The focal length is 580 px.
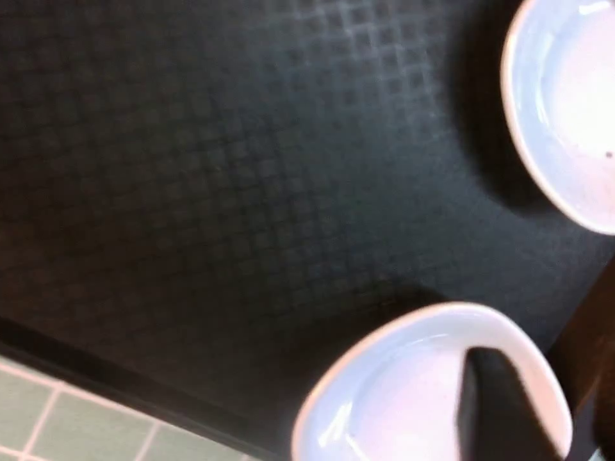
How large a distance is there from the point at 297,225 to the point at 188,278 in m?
0.054

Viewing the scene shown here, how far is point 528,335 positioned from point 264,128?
170 millimetres

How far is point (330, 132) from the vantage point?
25.7cm

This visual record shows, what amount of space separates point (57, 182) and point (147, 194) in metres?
0.035

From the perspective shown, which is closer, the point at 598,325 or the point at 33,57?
the point at 33,57

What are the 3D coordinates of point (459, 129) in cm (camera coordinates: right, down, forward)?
(7.0, -4.7, 26.4)

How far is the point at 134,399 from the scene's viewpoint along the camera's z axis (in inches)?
10.64

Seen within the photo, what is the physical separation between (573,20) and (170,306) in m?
0.220

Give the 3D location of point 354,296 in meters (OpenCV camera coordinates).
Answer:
(0.022, 0.032, 0.275)

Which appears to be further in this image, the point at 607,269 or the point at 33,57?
the point at 607,269

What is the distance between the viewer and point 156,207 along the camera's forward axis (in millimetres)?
255

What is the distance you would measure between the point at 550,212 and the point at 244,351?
162 mm

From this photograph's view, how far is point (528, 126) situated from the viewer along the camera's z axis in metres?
0.259

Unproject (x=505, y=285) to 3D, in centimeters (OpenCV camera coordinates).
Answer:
(9.8, 2.7, 28.4)

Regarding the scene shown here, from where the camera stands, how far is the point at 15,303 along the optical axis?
256 mm

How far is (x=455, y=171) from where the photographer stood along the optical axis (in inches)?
10.56

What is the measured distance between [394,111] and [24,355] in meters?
0.194

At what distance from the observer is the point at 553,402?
281 mm

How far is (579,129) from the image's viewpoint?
0.887 ft

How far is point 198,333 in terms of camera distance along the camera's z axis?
27.0 cm
